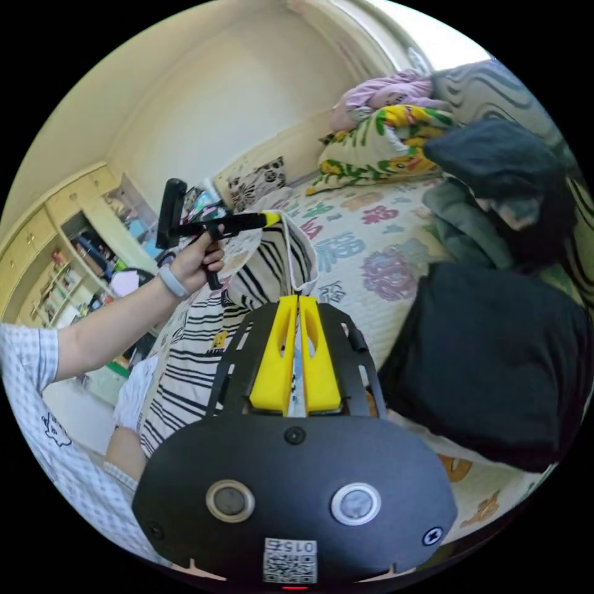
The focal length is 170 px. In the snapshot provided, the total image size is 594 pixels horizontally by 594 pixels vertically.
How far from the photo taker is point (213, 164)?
1694 mm

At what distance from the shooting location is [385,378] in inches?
6.47

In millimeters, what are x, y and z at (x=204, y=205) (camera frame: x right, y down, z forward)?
(-1150, -1192, 1769)

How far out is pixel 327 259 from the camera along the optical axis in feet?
1.637

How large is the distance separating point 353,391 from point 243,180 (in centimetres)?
215.8

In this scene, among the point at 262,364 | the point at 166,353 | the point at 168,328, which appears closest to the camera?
the point at 262,364

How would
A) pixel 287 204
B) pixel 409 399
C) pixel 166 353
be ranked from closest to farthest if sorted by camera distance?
pixel 409 399
pixel 166 353
pixel 287 204

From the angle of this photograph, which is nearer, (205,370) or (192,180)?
(205,370)

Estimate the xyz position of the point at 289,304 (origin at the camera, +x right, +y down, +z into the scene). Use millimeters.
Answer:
(-5, 1, 110)

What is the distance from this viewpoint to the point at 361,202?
0.681 m

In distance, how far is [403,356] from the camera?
5.76 inches

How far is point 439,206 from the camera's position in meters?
0.307

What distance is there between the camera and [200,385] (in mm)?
411

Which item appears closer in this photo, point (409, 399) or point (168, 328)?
point (409, 399)

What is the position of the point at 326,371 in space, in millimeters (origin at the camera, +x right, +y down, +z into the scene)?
(12, 30, 70)

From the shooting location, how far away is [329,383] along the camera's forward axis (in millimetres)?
65

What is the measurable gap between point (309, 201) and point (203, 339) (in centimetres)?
101.8

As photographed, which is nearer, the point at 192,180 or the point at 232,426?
the point at 232,426

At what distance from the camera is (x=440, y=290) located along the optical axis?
0.486 feet

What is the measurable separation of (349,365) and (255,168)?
2.293m

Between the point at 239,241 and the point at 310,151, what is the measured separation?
1316mm

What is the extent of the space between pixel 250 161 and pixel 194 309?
1.903m

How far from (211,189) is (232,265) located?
180.5cm
